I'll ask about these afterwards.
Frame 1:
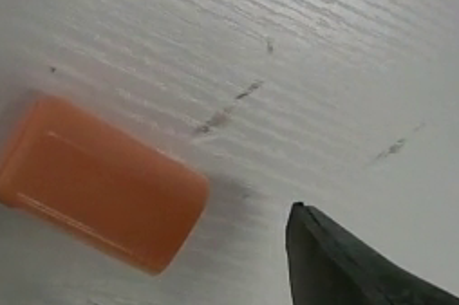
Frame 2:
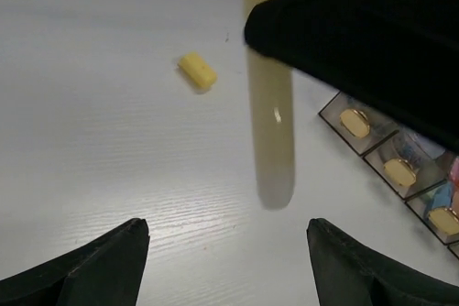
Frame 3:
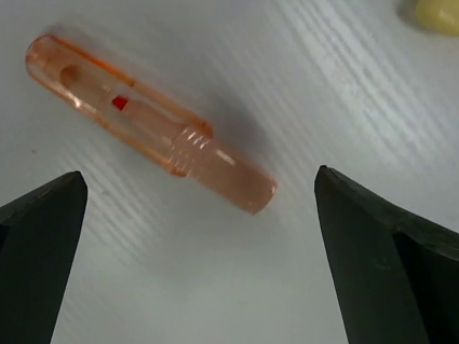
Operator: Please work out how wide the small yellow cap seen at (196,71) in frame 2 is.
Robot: About 0.028m, judging by the image.
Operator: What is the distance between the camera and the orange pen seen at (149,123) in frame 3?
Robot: Maybe 0.181m.
